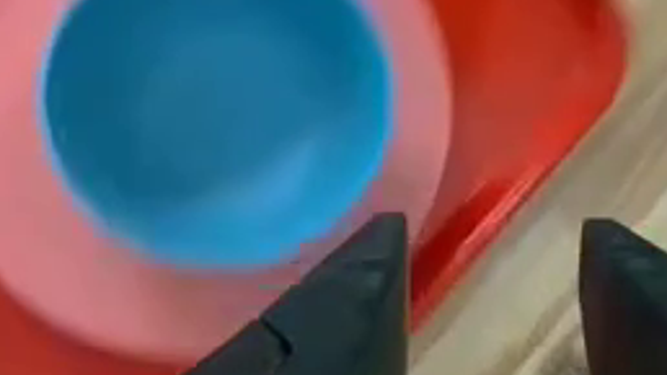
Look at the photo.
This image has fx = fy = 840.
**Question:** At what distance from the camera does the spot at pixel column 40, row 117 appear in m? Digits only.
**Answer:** 0.371

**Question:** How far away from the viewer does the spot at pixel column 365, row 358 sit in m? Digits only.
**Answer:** 0.076

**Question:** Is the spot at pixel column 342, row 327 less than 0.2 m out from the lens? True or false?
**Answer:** true

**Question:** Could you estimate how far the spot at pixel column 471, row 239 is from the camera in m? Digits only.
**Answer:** 0.435

